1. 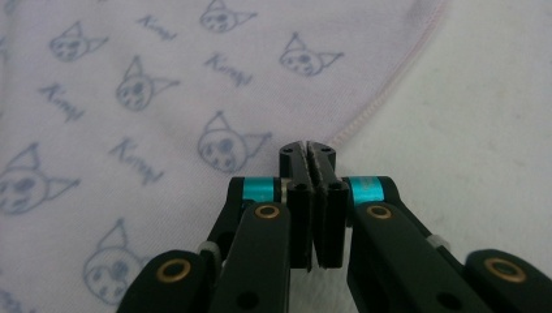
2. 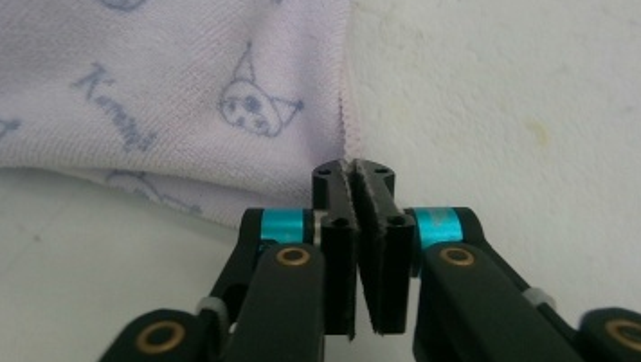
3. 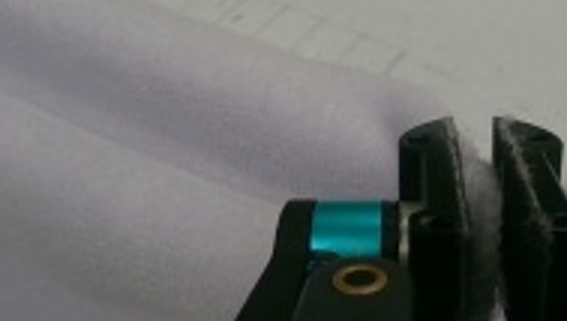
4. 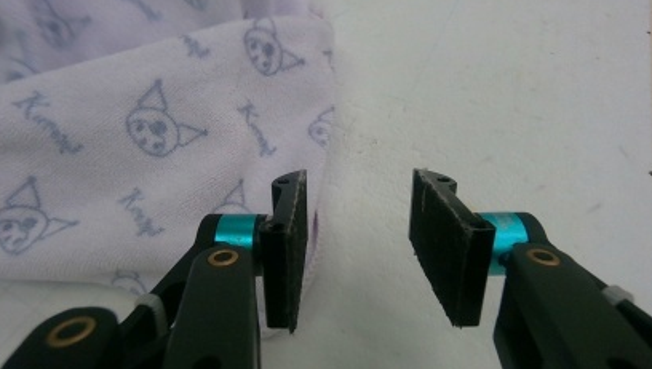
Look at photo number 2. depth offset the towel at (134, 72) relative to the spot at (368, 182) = 2.1cm
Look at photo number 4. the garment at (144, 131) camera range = 12.3cm
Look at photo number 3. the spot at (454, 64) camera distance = 23.7cm
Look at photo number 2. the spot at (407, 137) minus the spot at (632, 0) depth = -3.3cm
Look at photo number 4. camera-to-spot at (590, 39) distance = 22.5cm
